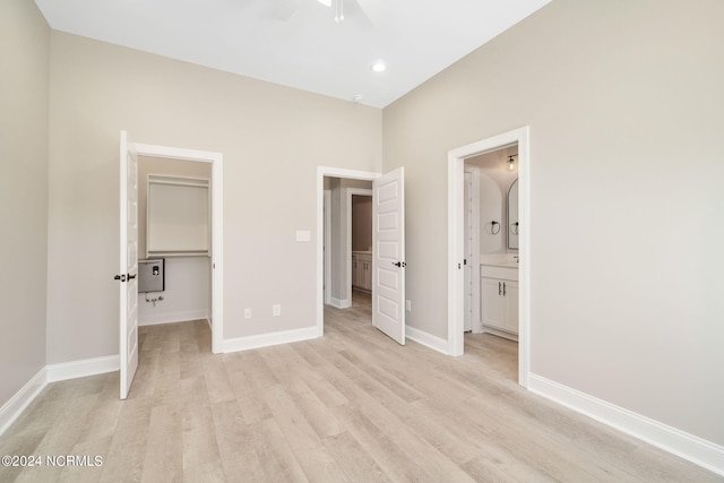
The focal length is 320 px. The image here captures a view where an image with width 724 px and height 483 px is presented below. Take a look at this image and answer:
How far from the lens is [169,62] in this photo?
3.17 metres

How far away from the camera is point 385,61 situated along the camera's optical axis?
3.21 m

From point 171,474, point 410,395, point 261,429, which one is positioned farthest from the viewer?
point 410,395

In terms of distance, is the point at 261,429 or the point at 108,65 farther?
the point at 108,65

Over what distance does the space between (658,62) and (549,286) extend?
1545 mm

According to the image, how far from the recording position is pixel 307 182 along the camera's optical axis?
386 cm

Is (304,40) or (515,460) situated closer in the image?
(515,460)

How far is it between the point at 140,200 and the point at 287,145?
7.35 feet

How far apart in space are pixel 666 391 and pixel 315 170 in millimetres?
3586

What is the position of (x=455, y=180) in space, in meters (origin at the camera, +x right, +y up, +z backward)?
(0.96, 0.63, -3.29)

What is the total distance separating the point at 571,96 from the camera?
2.29 meters

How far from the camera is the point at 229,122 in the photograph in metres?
3.44

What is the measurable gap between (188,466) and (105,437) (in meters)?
0.69

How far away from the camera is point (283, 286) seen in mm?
3725

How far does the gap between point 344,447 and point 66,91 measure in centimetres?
365

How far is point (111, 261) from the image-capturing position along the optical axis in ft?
9.64

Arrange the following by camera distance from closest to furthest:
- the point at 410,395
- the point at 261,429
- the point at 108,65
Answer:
the point at 261,429
the point at 410,395
the point at 108,65

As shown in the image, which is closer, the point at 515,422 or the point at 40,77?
the point at 515,422

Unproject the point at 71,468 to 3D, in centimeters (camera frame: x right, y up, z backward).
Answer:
(-153, -120, -168)

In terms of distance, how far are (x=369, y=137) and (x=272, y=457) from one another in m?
3.68

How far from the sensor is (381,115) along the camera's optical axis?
4402 millimetres

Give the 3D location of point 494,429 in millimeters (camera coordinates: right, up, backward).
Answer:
(849, -1200, -2035)

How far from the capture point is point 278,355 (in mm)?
3301
